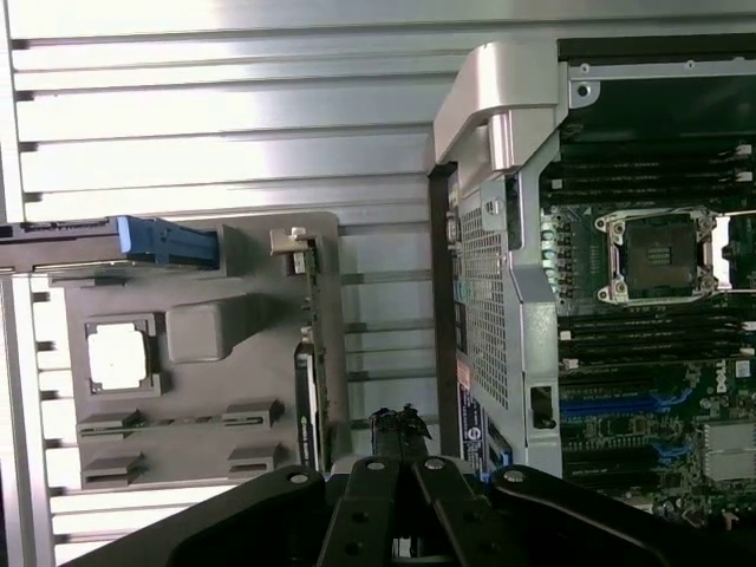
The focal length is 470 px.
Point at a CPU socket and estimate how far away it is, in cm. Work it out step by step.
Location: (659, 248)
Opposite edges: (608, 258), (713, 254)
Size in pixels = sqrt((713 - 608)^2 + (258 - 254)^2) = 105 px
Physical size ≈ 8.2 cm
Depth = focal length * physical size / size in pixels = 470 * 8.2 / 105 = 36.7 cm
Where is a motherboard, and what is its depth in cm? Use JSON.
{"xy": [650, 221], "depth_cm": 36.2}
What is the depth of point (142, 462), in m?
0.368
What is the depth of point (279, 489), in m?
0.096
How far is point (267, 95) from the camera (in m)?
0.369
